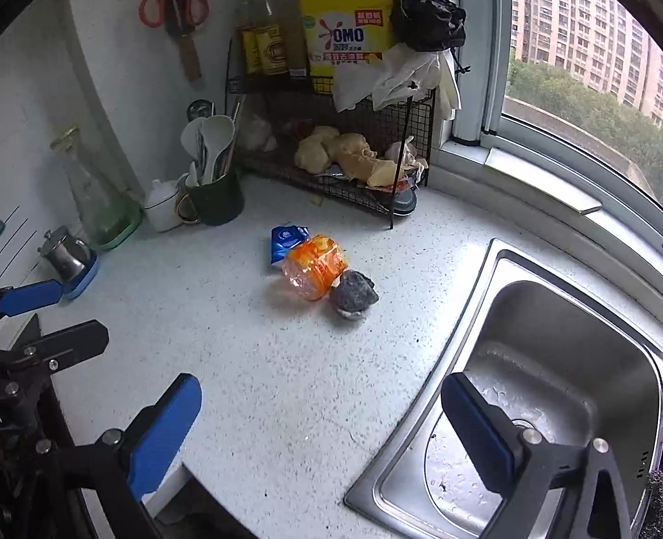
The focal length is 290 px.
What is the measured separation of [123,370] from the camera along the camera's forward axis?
11.28 inches

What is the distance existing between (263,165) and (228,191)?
10.3cm

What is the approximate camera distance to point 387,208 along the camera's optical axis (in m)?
0.393

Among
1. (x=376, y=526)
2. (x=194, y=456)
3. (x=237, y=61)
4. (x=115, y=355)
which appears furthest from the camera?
(x=237, y=61)

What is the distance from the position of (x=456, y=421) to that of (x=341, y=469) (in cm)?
18.0

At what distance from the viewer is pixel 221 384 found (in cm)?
27.4

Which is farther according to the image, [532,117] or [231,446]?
[532,117]

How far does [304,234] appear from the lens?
0.384m

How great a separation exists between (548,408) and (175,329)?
0.639 m

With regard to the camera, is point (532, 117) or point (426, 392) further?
point (532, 117)

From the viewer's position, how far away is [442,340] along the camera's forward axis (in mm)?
288

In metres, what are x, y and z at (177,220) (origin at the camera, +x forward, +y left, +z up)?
(0.451, 0.276, 0.093)

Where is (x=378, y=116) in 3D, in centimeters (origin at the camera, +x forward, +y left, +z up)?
(40.0, -7.5, 24.6)

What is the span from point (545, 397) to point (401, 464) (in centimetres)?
38.3

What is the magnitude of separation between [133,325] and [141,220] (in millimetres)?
276

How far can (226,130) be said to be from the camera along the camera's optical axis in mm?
384

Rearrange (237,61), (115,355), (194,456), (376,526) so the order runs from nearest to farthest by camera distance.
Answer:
(376,526), (194,456), (115,355), (237,61)

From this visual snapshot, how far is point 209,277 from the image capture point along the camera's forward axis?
1.234ft

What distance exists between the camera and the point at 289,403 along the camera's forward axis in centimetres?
25.8

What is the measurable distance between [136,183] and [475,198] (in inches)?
24.68

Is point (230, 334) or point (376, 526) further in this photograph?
point (230, 334)

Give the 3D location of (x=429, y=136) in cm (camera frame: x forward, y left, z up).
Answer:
(40.2, -15.8, 21.6)

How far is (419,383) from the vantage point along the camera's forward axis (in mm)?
261
